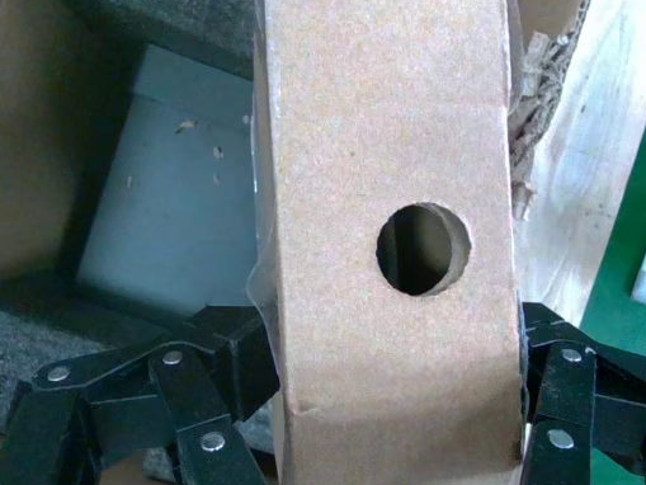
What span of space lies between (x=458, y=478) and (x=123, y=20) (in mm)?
383

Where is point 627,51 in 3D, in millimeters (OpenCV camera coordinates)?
(571, -358, 1018)

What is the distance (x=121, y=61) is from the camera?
459 mm

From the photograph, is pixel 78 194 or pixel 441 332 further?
pixel 78 194

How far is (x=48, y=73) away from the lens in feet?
1.345

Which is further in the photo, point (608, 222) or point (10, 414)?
point (608, 222)

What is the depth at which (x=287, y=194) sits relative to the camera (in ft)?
0.362

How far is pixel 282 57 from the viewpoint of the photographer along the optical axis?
0.362 feet

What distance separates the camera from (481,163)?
114mm

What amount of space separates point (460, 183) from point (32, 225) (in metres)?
0.427

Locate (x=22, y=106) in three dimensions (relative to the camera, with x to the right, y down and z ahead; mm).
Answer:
(-209, -95, 397)

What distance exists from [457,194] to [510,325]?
0.030 m

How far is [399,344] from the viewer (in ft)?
0.370

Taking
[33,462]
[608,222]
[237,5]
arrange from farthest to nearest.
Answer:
1. [608,222]
2. [237,5]
3. [33,462]

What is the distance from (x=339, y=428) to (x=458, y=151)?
0.062m

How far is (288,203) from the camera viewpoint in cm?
11.0

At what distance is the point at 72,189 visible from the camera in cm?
48.7

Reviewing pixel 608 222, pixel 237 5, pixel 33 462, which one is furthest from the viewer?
pixel 608 222

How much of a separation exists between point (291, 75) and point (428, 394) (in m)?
0.070

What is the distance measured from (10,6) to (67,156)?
0.138 metres

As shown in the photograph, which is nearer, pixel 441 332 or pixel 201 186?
pixel 441 332

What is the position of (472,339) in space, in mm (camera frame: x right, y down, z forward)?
(32, 20, 114)

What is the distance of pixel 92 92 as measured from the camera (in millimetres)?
465
